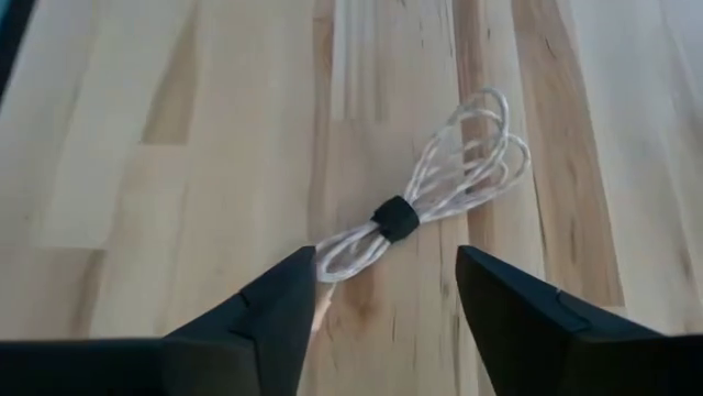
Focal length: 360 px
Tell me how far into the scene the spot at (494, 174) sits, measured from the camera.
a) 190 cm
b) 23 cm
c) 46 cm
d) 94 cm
b
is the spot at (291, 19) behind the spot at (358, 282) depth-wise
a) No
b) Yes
b
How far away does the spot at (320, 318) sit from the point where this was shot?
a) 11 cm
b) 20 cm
b
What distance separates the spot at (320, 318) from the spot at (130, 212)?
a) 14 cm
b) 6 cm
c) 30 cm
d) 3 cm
a
